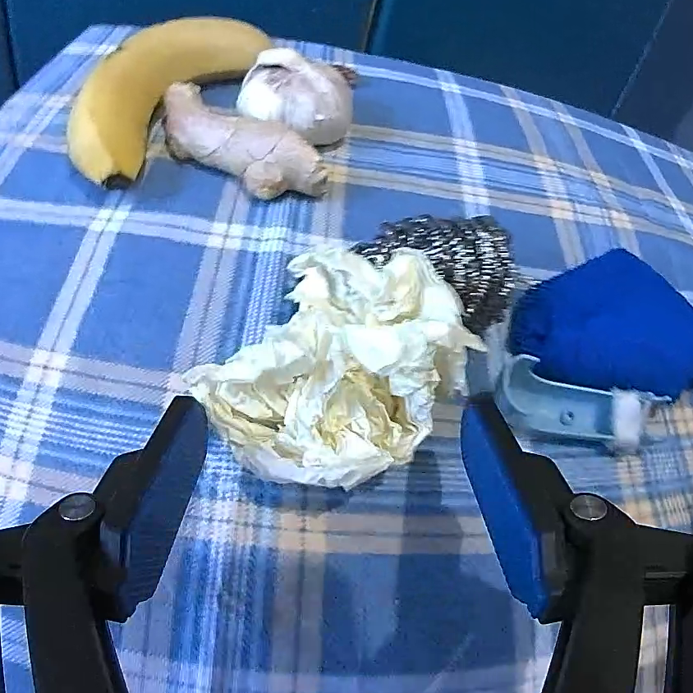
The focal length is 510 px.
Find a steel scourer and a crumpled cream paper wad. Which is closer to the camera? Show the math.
Steel scourer: pixel (457, 256), depth ≈ 14.8 cm
Crumpled cream paper wad: pixel (334, 371), depth ≈ 11.8 cm
Compare the depths: 11.8 < 14.8
Answer: crumpled cream paper wad
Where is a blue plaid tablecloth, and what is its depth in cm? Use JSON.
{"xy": [22, 305], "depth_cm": 15.1}
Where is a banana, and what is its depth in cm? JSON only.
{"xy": [137, 92], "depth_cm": 20.1}
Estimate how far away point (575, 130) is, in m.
0.301
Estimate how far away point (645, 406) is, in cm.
15.0
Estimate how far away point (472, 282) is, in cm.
14.6
